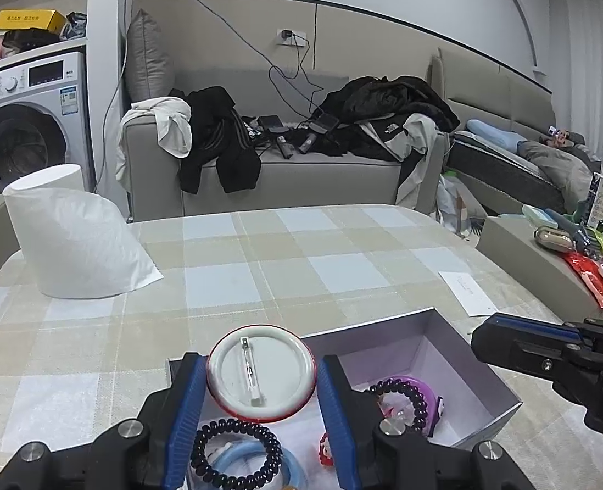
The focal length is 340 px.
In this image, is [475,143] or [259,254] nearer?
[259,254]

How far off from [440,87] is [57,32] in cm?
215.3

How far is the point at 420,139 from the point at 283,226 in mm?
1101

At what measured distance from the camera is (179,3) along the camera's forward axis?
135.2cm

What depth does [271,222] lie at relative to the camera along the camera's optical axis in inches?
19.08

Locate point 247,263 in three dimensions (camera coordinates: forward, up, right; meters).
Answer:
(0.377, -0.021, -0.061)

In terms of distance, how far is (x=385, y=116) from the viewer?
4.633ft

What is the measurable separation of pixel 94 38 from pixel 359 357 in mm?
1372

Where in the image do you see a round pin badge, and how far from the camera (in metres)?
(261,374), 0.119 metres

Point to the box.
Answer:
(463,349)

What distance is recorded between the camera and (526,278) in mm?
405

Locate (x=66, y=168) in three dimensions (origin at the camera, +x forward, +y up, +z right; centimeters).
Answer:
(30.0, 9.2, -25.3)

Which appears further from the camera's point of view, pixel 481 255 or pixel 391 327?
pixel 481 255

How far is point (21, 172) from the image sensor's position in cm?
101.5

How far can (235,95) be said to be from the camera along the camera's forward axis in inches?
60.85

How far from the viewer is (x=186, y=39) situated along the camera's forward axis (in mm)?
1445

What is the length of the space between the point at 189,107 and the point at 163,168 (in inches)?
9.85

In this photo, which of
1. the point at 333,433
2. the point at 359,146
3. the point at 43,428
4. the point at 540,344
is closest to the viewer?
the point at 333,433

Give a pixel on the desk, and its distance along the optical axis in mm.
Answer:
[258, 259], 388 mm

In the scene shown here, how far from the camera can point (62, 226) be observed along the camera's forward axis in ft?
0.868
